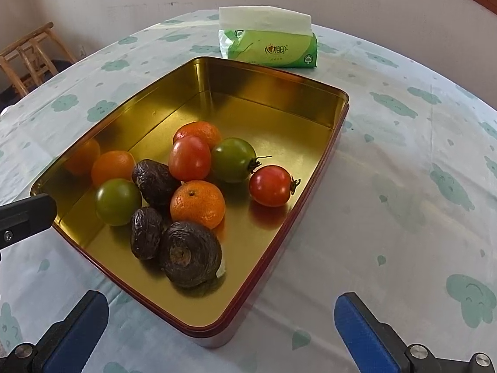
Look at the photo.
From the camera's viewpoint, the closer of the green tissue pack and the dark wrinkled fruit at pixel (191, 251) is the dark wrinkled fruit.
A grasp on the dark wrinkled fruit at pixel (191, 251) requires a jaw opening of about 4 cm.
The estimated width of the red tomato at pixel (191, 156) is 3 cm.
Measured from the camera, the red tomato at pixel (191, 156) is 19 cm away.
